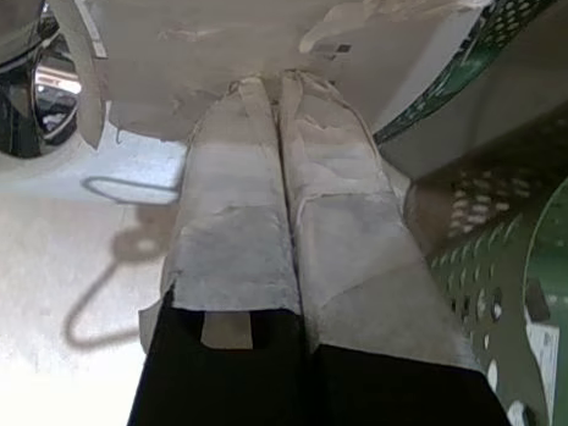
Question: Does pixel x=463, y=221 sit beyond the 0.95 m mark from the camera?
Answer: Nope

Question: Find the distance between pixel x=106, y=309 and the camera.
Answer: Roughly 0.693 m from the viewpoint.

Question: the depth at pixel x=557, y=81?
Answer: 0.436 m, roughly.

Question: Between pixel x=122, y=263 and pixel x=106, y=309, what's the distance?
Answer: Approximately 0.043 m.

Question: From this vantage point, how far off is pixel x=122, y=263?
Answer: Close to 0.699 m.

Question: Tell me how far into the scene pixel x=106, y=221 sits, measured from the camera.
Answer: Roughly 0.702 m.

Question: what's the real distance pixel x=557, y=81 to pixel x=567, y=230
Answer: Somewhere around 0.237 m.

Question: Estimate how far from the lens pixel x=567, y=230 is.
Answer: I'd say 0.644 m.

